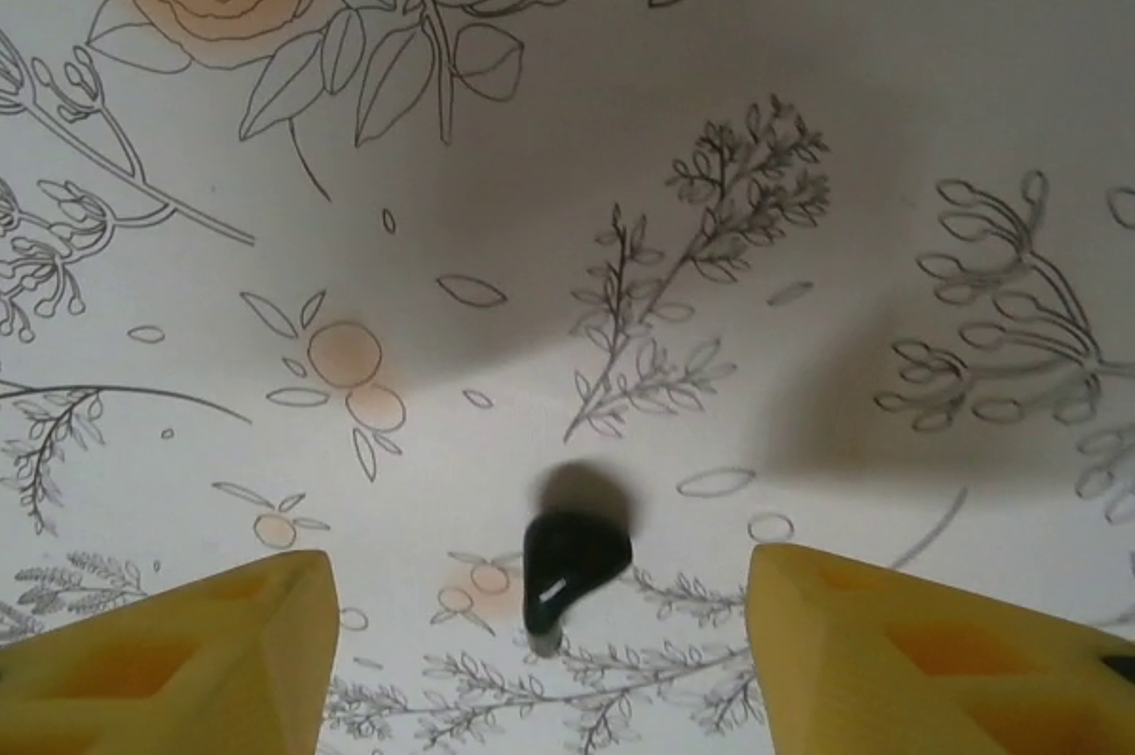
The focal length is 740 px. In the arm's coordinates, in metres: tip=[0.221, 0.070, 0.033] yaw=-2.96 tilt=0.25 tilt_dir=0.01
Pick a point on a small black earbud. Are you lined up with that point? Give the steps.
Small black earbud: pixel (576, 551)
Where the gripper would land: (576, 476)
Offset right in the image ≈ 0.001 m
Offset up in the image ≈ -0.007 m
Image right, in the arm's axes = (cos(yaw), sin(yaw)) = (cos(-2.96), sin(-2.96)) = (-0.984, -0.181)
Image up, in the arm's axes = (-sin(yaw), cos(yaw)) = (0.181, -0.984)
Move = offset right × image right + offset up × image up = 0.001 × (-0.984, -0.181) + (-0.007) × (0.181, -0.984) = (-0.002, 0.007) m
Goal = tip + move = (0.221, 0.070) + (-0.002, 0.007) = (0.219, 0.077) m
Distance to move = √((-0.002)² + 0.007²) = 0.007 m
Lined up (within 0.02 m)? 0.007 < 0.02, so yes
